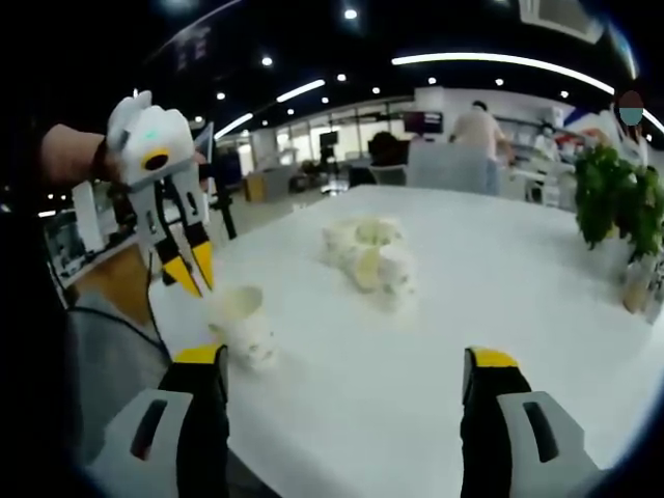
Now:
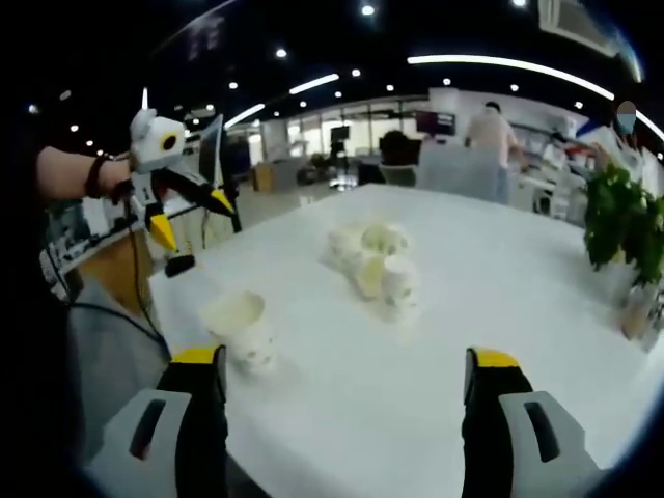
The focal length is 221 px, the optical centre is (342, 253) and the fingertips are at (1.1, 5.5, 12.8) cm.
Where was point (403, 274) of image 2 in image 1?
[399, 262]
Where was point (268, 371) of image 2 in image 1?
[269, 366]
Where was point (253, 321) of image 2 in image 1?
[253, 310]
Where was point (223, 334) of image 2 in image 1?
[223, 325]
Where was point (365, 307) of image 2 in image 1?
[363, 298]
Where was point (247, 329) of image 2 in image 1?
[247, 320]
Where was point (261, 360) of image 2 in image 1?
[263, 354]
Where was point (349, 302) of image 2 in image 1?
[346, 295]
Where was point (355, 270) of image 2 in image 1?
[350, 264]
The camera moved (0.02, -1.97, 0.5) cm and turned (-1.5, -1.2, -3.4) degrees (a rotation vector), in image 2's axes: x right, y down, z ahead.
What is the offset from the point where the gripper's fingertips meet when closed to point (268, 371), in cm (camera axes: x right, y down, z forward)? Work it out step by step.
Match in image 1: (269, 366)
Lens distortion: too large to triangulate
Depth by eye ≈ 23.2 cm
Right of the camera ≈ -9.2 cm
Down from the camera ≈ 14.6 cm
Offset = (right, down, depth) − fingertips = (-9.2, 14.6, 23.2) − (1.1, 5.5, 12.8) = (-10.3, 9.1, 10.4) cm
Would closing now pinch that exact spot? no
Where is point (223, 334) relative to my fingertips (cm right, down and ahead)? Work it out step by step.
Match in image 1: (223, 325)
Lens distortion: too large to triangulate
Depth by eye ≈ 19.2 cm
Right of the camera ≈ -12.3 cm
Down from the camera ≈ 8.4 cm
Offset = (right, down, depth) − fingertips = (-12.3, 8.4, 19.2) − (1.1, 5.5, 12.8) = (-13.4, 2.9, 6.4) cm
Would closing now pinch that exact spot? no
